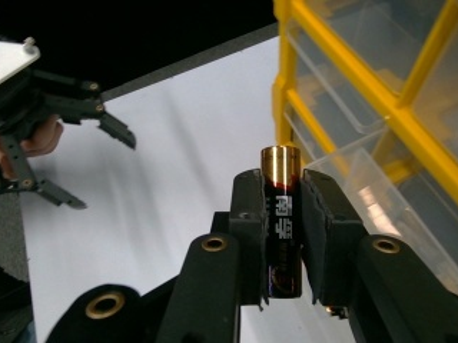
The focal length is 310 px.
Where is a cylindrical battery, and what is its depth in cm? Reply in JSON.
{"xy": [281, 156], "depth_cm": 10.0}
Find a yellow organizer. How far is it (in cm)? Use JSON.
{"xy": [415, 76], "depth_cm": 15.6}
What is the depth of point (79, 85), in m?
0.288
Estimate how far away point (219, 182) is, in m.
0.407
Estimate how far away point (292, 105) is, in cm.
31.9
